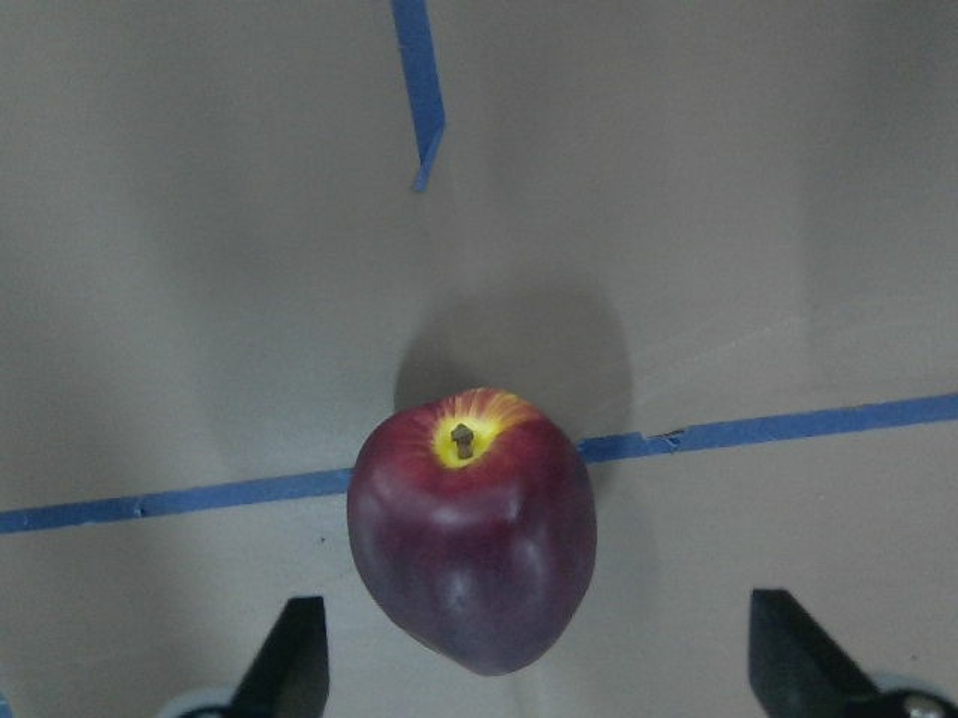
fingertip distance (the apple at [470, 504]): 0.04 m
